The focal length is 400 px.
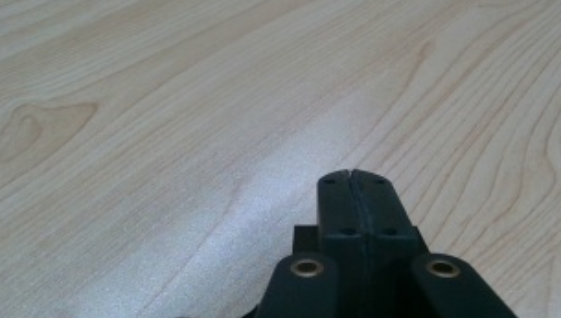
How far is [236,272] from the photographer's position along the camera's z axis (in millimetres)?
125

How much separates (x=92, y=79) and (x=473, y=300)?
0.157 metres

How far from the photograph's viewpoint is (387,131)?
15.7 cm

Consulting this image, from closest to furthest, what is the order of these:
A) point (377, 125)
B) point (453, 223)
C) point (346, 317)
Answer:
point (346, 317), point (453, 223), point (377, 125)

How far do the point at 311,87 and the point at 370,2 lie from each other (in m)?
0.066

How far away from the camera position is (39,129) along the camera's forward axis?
15.0 cm

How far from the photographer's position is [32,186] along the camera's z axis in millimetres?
138

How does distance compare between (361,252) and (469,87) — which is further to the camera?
(469,87)

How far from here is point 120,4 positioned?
189 millimetres

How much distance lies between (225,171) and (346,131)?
0.163 feet

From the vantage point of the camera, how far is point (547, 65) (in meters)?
0.183

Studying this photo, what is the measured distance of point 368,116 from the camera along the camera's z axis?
161 millimetres

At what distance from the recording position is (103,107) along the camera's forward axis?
157 mm

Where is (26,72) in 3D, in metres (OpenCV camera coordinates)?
(-0.099, -0.034, 0.164)

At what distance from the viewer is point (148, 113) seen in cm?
15.7

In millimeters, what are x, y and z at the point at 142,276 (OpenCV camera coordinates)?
(-42, 36, 123)

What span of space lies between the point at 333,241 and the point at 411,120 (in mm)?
95

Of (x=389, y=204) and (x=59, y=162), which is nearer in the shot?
(x=389, y=204)

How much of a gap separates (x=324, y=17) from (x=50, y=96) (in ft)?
0.399

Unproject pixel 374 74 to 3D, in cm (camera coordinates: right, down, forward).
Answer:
(4.1, -3.7, 17.4)

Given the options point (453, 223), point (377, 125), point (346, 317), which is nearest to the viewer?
point (346, 317)

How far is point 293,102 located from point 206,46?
1.86 inches

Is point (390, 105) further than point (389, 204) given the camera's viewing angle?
Yes
